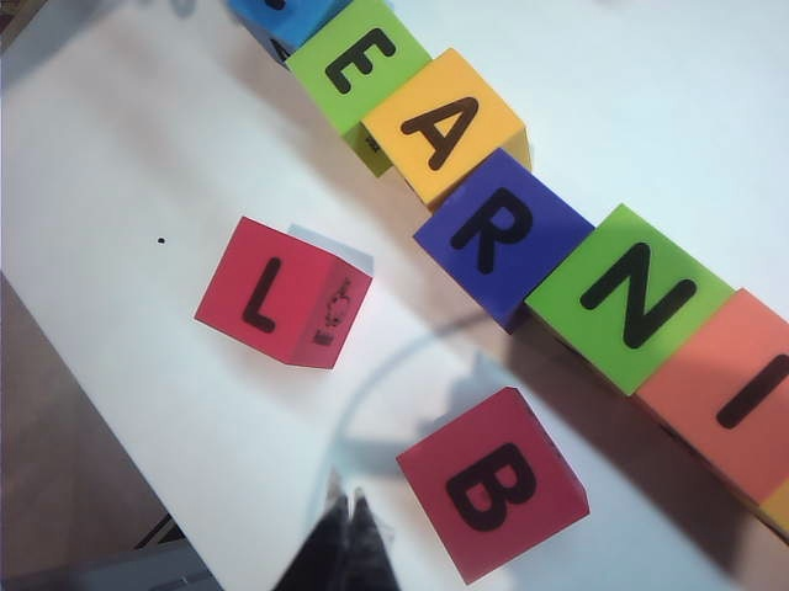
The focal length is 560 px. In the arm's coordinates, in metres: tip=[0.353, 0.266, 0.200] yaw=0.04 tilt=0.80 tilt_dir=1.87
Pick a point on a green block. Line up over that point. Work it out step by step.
Green block: pixel (625, 344)
Spot straight below the gripper: (462, 462)
Error right in the image ≈ 0.058 m
Error up in the image ≈ 0.043 m
Image right, in the arm's axes = (cos(yaw), sin(yaw)) = (cos(0.04), sin(0.04)) = (0.999, 0.040)
Image up, in the arm's axes = (-sin(yaw), cos(yaw)) = (-0.040, 0.999)
Move = error right · image right + error up · image up = 0.058 · (0.999, 0.040) + 0.043 · (-0.040, 0.999) = (0.056, 0.045) m
New position = tip + move = (0.353, 0.266) + (0.056, 0.045) = (0.409, 0.311) m
Length of the move = √(0.056² + 0.045²) = 0.072 m
Already lined up (within 0.02 m)? 0.072 ≥ 0.02, so no
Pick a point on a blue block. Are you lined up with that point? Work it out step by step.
Blue block: pixel (502, 230)
Spot straight below the gripper: (462, 462)
Error right in the image ≈ 0.017 m
Error up in the image ≈ 0.087 m
Image right, in the arm's axes = (cos(yaw), sin(yaw)) = (cos(0.04), sin(0.04)) = (0.999, 0.040)
Image up, in the arm's axes = (-sin(yaw), cos(yaw)) = (-0.040, 0.999)
Move = error right · image right + error up · image up = 0.017 · (0.999, 0.040) + 0.087 · (-0.040, 0.999) = (0.014, 0.088) m
New position = tip + move = (0.353, 0.266) + (0.014, 0.088) = (0.367, 0.354) m
Length of the move = √(0.014² + 0.088²) = 0.089 m
Lined up (within 0.02 m)? 0.089 ≥ 0.02, so no
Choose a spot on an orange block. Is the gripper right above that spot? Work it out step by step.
Orange block: pixel (719, 393)
Spot straight below the gripper: (462, 462)
Error right in the image ≈ 0.086 m
Error up in the image ≈ 0.027 m
Image right, in the arm's axes = (cos(yaw), sin(yaw)) = (cos(0.04), sin(0.04)) = (0.999, 0.040)
Image up, in the arm's axes = (-sin(yaw), cos(yaw)) = (-0.040, 0.999)
Move = error right · image right + error up · image up = 0.086 · (0.999, 0.040) + 0.027 · (-0.040, 0.999) = (0.085, 0.030) m
New position = tip + move = (0.353, 0.266) + (0.085, 0.030) = (0.438, 0.296) m
Length of the move = √(0.085² + 0.030²) = 0.090 m
Lined up (within 0.02 m)? 0.090 ≥ 0.02, so no
